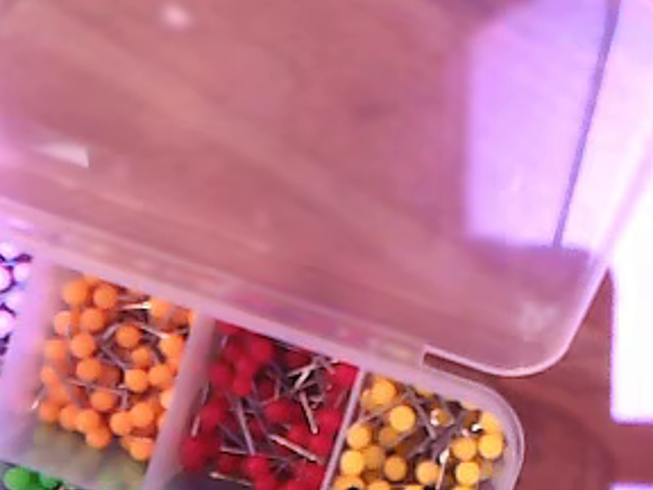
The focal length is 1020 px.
Operator: what's the real distance the surface at column 382, row 178 to the surface at column 479, row 475
Robot: approx. 49 millimeters
Operator: Could you check if the surface at column 323, row 96 is closer to the camera than 82 millimeters?
Robot: no
Operator: How far is the surface at column 382, row 178 from me, looking through this camera?
Robot: approx. 162 millimeters
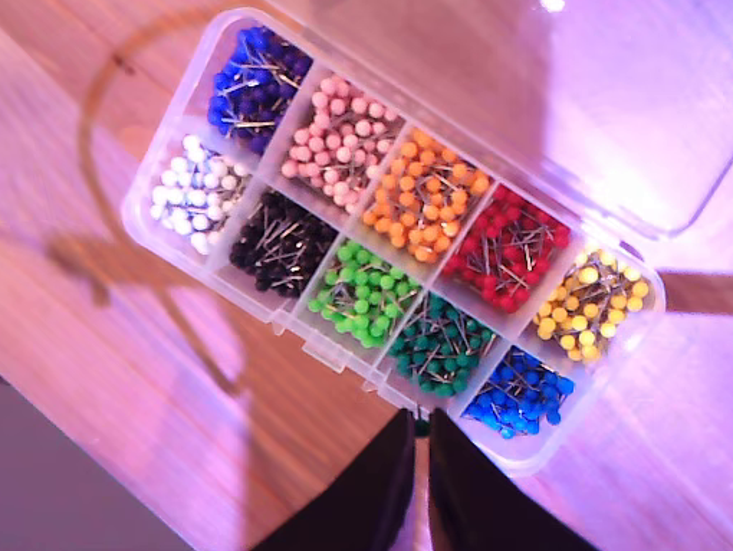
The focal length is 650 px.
Operator: what's the real distance the surface at column 578, row 279 to the surface at column 601, row 87
Robot: approx. 48 millimeters
Operator: Could you check if the surface at column 578, row 279 is closer to the camera than 400 millimeters?
Robot: yes
Operator: How far is the surface at column 634, row 160 from me, looking through this camera?
Robot: approx. 161 millimeters
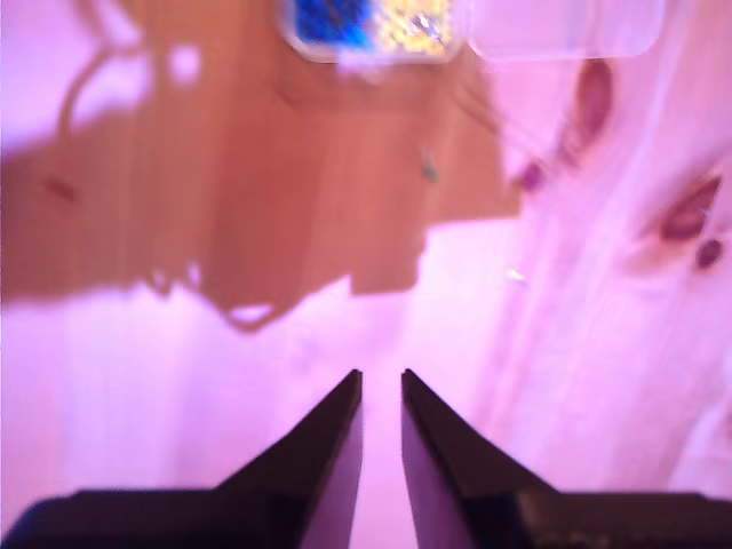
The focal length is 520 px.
Operator: what's the real distance the surface at column 157, row 327 to the surface at column 428, row 209
Robot: approx. 124 millimeters
Operator: Could you check if the surface at column 428, row 209 is closer to the camera than 500 millimeters?
Robot: yes
Operator: How far is the surface at column 328, row 337 from me, looking through this camera?
Robot: approx. 233 millimeters
